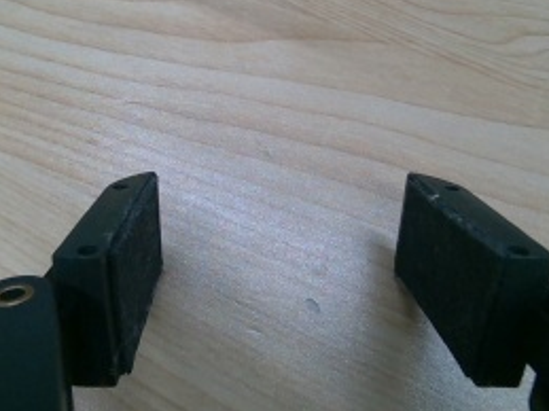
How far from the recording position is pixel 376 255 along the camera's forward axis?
11.6 centimetres

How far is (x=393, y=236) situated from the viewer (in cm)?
11.9

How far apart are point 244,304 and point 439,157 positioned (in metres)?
0.068

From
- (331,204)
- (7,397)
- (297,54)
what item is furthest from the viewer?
(297,54)

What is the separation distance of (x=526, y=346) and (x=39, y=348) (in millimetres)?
69

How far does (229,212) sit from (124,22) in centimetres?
7.7

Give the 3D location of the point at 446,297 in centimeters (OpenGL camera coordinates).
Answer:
(3.0, -1.6, -8.3)

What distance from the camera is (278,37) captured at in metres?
0.147

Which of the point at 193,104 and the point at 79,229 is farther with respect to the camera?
the point at 193,104

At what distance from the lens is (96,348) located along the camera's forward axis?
0.223ft

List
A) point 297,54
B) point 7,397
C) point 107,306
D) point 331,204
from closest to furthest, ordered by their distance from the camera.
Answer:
1. point 7,397
2. point 107,306
3. point 331,204
4. point 297,54

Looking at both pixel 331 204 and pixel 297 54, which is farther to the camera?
pixel 297 54

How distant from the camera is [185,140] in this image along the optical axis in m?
0.127

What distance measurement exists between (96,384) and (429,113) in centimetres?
11.3

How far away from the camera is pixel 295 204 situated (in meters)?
0.121

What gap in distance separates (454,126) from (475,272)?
2.87 inches

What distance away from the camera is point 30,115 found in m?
0.127

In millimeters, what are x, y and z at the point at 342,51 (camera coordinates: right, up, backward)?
(21, 49, -146)

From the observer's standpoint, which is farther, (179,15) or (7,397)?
(179,15)

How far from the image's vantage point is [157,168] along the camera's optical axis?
0.402 feet

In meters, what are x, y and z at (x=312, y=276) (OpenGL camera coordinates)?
(0.009, -0.017, -0.112)

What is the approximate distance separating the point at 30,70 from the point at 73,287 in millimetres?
98

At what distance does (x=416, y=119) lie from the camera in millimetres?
136
